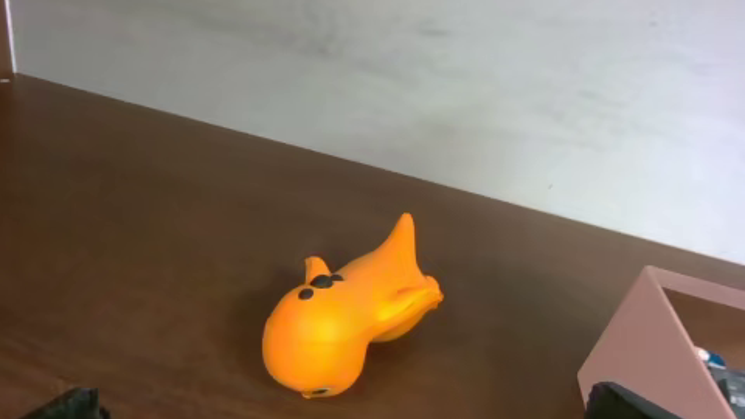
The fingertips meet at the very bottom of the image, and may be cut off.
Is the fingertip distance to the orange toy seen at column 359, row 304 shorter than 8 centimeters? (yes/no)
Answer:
no
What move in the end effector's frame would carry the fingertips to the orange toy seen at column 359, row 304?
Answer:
right: 0.6 centimeters, down: 9.8 centimeters, forward: 18.0 centimeters
